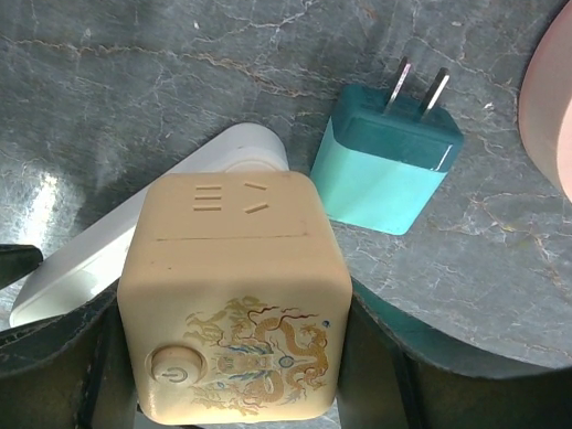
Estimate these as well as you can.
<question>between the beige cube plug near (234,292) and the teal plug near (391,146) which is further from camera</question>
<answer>the teal plug</answer>
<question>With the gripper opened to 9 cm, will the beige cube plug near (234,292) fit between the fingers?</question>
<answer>yes</answer>
